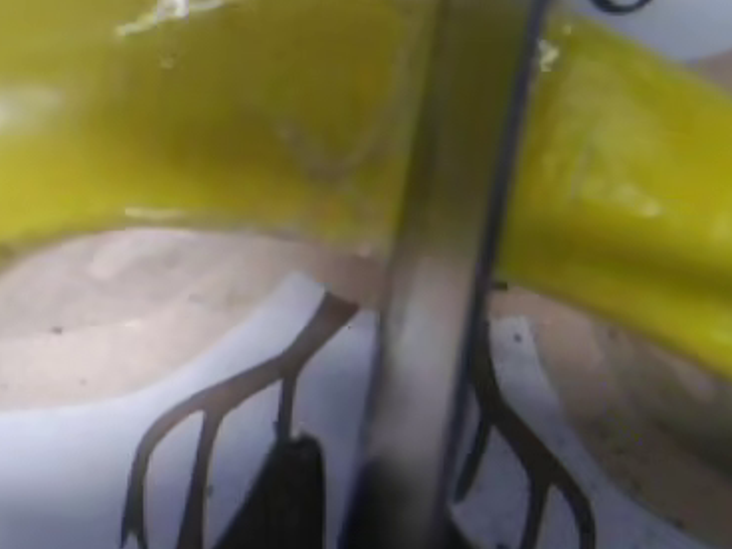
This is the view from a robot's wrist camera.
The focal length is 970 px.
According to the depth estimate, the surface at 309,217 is 0.115 m from the camera.
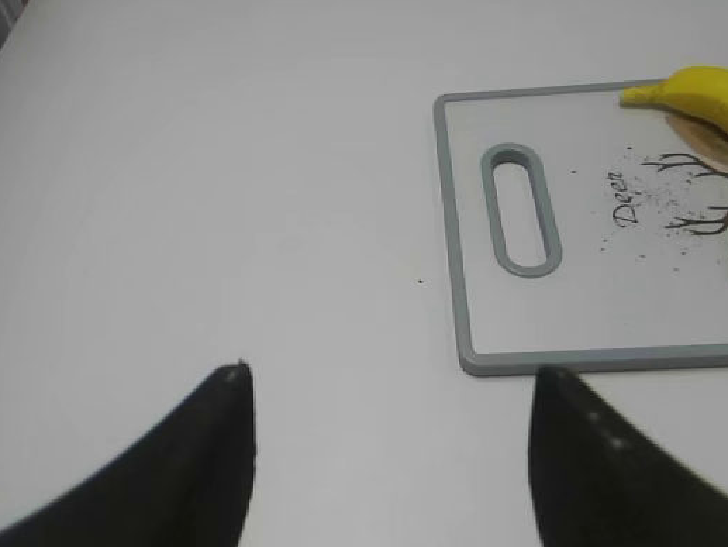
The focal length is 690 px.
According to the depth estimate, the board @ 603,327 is 0.383 m from the camera.
